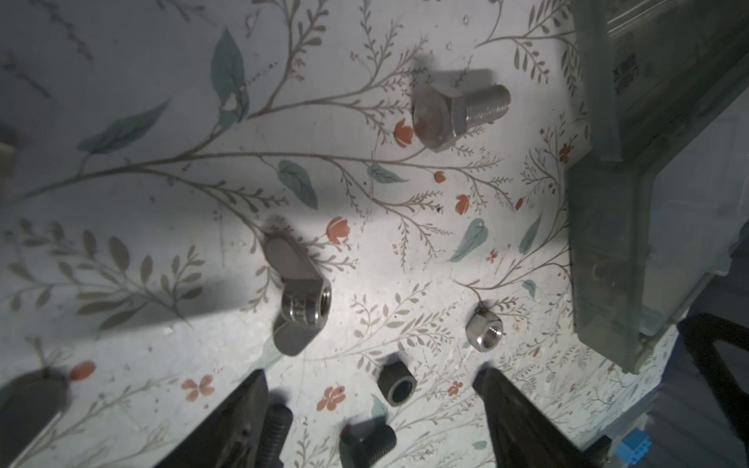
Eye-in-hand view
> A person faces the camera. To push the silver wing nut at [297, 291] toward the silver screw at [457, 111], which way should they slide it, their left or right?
Left
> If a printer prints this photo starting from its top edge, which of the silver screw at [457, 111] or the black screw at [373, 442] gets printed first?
The silver screw
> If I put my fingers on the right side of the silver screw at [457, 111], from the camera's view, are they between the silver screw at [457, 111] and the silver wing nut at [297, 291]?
No
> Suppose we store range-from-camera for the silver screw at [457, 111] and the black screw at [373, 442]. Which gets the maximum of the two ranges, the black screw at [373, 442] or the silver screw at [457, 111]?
The black screw
